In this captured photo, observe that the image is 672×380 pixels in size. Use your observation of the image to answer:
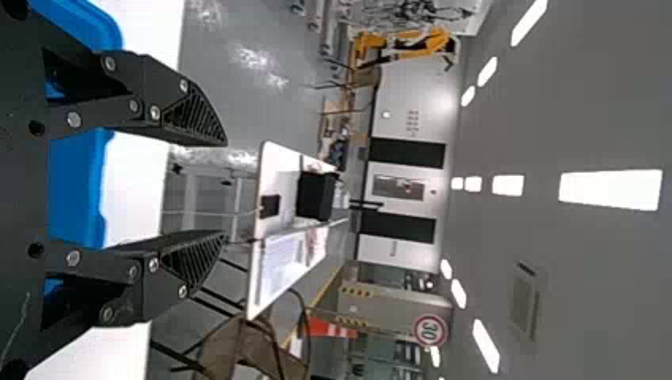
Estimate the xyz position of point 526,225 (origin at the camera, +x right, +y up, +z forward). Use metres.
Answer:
(2.218, -0.437, 3.981)

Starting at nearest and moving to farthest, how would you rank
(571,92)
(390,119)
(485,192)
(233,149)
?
(233,149) < (571,92) < (485,192) < (390,119)

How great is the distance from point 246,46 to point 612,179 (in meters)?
2.834

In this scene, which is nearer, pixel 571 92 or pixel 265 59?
pixel 265 59

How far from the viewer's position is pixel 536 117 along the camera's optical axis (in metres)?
4.067

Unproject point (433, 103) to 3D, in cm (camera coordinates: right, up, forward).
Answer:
(244.4, 214.5, 866.3)

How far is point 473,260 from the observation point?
608.3 cm

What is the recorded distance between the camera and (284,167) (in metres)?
1.313

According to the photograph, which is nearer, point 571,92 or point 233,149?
point 233,149

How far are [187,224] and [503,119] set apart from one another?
525.8 cm

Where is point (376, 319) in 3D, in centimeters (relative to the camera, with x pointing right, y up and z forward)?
(87.8, -290.6, 758.8)

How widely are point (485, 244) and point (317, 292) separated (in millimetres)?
2863

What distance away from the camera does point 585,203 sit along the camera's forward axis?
9.318ft

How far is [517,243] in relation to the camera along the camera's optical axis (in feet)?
13.793

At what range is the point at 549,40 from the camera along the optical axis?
12.949 ft

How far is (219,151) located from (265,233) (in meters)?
1.163

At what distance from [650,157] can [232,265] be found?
2.832 m

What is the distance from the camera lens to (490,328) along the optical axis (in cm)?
478.6

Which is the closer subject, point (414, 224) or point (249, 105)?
point (249, 105)

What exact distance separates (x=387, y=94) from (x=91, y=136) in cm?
887.0

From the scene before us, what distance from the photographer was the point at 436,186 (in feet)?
29.142

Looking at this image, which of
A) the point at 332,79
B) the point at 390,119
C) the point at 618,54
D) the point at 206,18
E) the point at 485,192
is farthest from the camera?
the point at 390,119

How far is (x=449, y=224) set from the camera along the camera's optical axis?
876.3 centimetres
